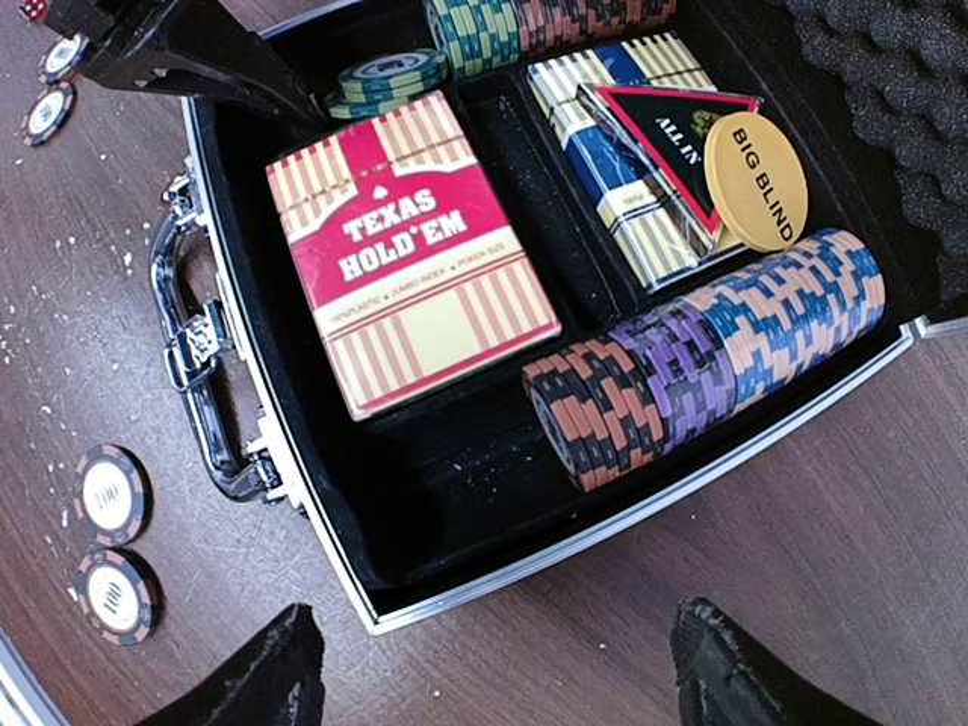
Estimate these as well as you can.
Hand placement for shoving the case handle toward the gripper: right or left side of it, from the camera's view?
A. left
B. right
A.
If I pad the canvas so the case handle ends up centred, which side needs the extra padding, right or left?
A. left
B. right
A.
